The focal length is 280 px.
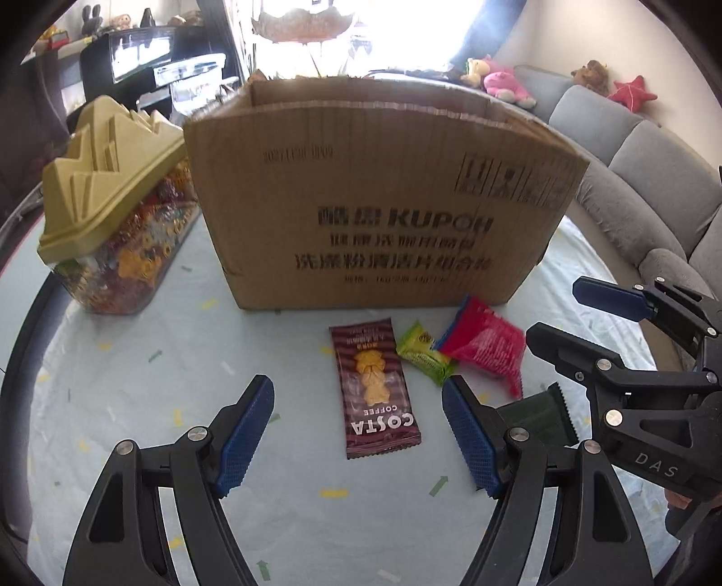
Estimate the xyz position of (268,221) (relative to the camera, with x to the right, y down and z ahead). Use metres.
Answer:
(-0.049, -0.047, 0.141)

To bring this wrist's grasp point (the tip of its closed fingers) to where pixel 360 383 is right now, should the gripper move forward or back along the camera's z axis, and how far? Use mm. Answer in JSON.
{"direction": "forward", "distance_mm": 42}

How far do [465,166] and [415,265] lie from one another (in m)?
0.075

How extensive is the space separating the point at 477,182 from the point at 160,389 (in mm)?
247

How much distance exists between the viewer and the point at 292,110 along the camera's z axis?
9.3cm

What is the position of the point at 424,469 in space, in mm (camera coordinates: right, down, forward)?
(41, 99, 146)

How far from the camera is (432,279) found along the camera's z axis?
191 millimetres

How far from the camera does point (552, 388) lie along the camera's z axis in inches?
6.62

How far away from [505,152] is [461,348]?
12.5 centimetres

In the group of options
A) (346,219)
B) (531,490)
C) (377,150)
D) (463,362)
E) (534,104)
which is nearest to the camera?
(531,490)

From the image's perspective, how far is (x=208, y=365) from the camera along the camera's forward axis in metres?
0.179

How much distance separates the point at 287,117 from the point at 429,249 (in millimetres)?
112

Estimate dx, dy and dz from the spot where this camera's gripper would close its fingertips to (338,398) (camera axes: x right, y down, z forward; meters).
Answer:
(-0.012, 0.025, 0.042)

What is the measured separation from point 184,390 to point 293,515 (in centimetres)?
11.3

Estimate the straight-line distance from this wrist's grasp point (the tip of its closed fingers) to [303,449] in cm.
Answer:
6.5

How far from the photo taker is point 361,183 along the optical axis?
12.7 centimetres

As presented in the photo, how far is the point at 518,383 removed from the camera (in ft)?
0.560

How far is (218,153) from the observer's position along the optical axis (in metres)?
0.104

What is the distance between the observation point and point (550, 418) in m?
0.152

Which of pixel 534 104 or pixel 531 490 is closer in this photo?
pixel 531 490

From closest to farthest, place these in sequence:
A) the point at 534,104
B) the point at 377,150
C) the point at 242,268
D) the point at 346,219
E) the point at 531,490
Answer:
the point at 531,490, the point at 377,150, the point at 346,219, the point at 242,268, the point at 534,104

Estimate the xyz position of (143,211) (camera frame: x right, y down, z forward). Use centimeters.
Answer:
(-19.5, -8.7, 18.6)

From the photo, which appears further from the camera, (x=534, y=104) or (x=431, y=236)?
(x=534, y=104)

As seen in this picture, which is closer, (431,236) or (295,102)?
(431,236)

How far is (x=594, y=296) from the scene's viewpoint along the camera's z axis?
5.01 inches

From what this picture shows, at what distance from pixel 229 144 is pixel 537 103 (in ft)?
7.856

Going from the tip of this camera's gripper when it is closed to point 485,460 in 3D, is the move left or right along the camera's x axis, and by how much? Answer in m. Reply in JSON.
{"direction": "right", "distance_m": 0.037}
